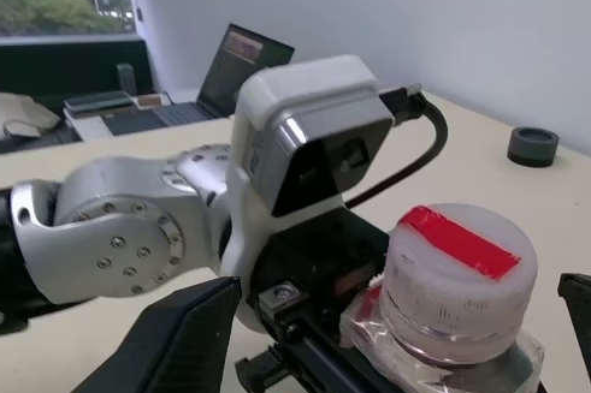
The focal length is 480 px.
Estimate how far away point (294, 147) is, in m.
0.146
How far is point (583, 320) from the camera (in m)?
0.095
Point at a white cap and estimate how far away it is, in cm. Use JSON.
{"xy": [454, 305], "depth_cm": 12.1}
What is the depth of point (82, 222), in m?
0.212
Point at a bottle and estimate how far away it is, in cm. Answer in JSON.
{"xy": [436, 327], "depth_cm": 12.6}
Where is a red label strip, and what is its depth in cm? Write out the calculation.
Pixel: (460, 243)
Edge pixels: (406, 214), (509, 270)
Size in pixels = √((509 - 406)² + (270 - 214)²) = 117 px
Actual size ≈ 3.4 cm
Distance from the camera = focal length · actual size / size in pixels = 480 · 3.4 / 117 = 13.9 cm
